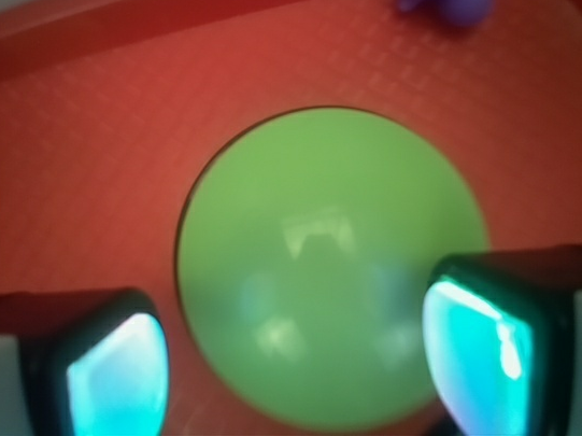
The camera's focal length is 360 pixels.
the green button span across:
0.056 m.
